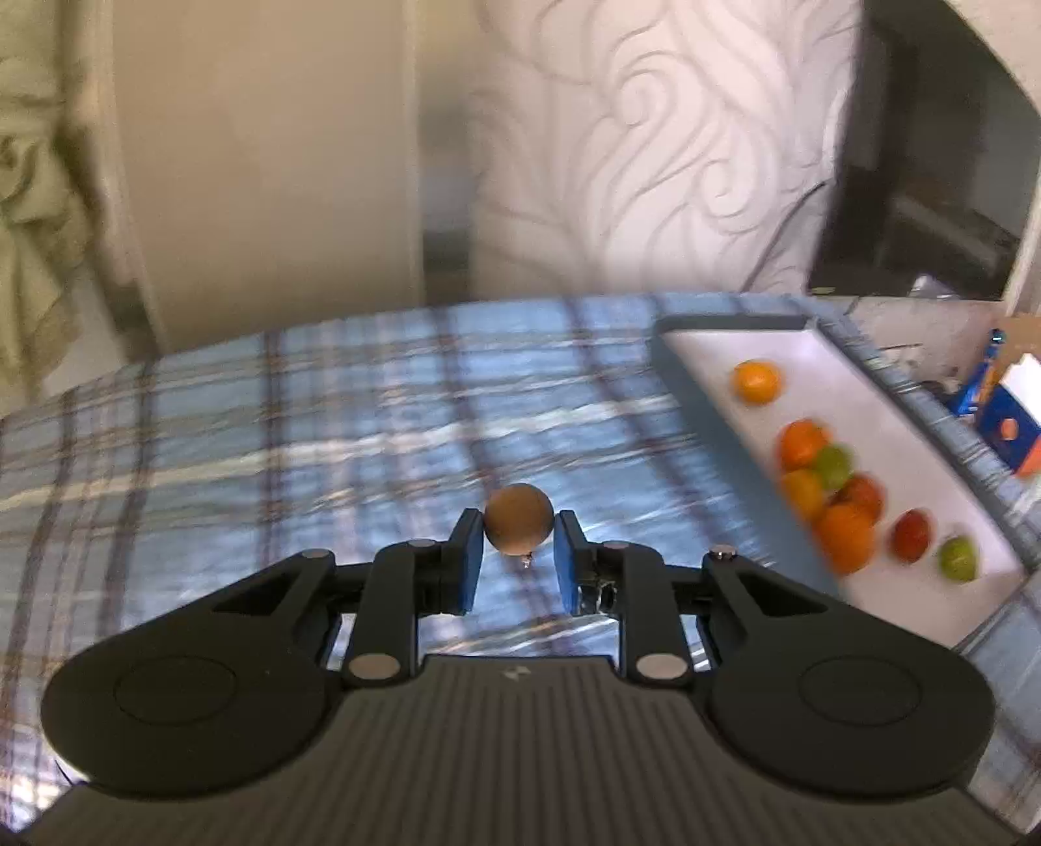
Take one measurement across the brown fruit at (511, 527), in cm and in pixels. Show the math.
Real size ≈ 2.2 cm
Edge pixels: (497, 551), (536, 487)
Size in the image = √((536 − 497)² + (551 − 487)²) = 75 px
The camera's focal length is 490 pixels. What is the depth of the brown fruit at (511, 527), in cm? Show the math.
Distance = focal length × real size / size in the image = 490 × 2.2 / 75 = 14.4 cm
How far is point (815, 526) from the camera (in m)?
0.22
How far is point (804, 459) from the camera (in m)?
0.26
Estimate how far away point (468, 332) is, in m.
0.35
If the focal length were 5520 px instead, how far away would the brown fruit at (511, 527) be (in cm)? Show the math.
Distance = focal length × real size / size in the image = 5520 × 2.2 / 75 = 161.9 cm
